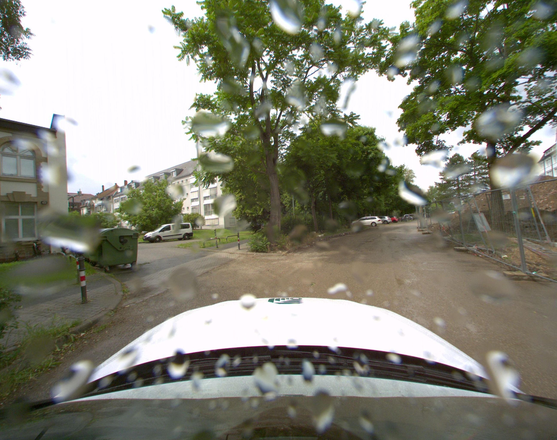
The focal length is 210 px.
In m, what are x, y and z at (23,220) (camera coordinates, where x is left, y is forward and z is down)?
(15.26, 12.27, 0.11)

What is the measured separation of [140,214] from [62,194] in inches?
569

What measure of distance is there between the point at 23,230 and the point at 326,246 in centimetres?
1752

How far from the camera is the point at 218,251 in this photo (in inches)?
430

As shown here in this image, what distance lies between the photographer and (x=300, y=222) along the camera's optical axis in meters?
14.5

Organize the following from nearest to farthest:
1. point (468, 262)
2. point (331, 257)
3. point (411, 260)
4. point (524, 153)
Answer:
point (468, 262)
point (411, 260)
point (331, 257)
point (524, 153)

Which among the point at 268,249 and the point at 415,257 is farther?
the point at 268,249

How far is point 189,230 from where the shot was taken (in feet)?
78.9

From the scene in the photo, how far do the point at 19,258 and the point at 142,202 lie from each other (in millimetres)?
19660

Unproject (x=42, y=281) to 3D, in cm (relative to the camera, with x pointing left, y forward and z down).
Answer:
(636, 551, 165)

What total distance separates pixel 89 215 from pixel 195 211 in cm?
4208

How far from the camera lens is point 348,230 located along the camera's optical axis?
19.6 metres

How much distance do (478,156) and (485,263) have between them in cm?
910

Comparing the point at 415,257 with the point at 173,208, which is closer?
the point at 415,257

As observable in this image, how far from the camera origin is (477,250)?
734 cm

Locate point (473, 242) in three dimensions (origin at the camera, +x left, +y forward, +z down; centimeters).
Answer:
(-759, 828, 91)

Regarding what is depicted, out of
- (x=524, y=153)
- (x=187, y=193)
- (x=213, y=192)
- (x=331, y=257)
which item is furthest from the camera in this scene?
(x=187, y=193)

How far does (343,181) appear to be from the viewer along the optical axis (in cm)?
1849

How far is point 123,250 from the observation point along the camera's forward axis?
6.97 meters

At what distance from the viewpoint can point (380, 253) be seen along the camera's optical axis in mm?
8162

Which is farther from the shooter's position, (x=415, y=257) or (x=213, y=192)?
(x=213, y=192)

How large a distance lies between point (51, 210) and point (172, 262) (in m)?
11.0

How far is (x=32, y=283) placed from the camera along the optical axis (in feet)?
17.7
